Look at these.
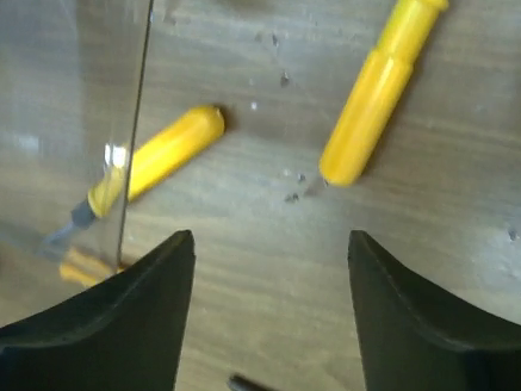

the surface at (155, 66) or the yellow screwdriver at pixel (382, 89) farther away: surface at (155, 66)
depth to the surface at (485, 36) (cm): 16.5
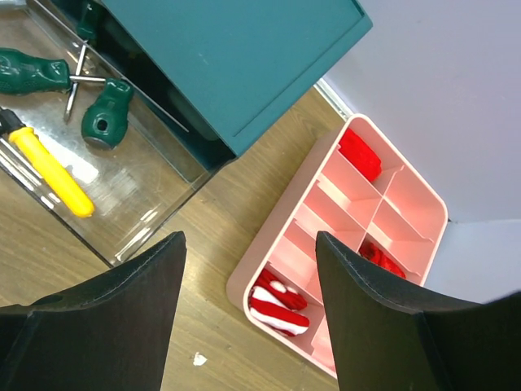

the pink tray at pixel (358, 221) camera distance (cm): 46.3
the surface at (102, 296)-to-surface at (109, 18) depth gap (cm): 20.1
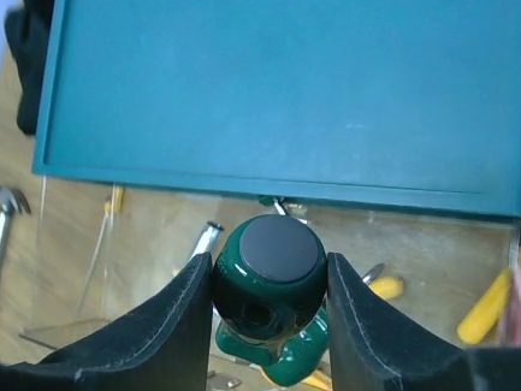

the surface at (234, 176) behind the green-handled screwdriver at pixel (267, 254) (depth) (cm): 12.2
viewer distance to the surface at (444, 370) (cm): 4.0
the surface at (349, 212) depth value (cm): 38.9
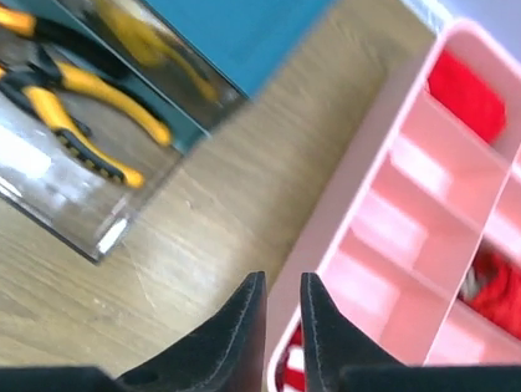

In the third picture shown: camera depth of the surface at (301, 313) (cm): 13.3
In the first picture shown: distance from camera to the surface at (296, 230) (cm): 21.8
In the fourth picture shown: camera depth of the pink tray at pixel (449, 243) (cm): 39.0
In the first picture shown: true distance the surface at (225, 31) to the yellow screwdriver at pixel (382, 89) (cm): 7.6
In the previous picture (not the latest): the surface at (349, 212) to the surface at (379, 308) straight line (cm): 29.7
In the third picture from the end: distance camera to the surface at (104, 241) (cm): 35.1
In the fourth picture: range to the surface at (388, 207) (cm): 41.2
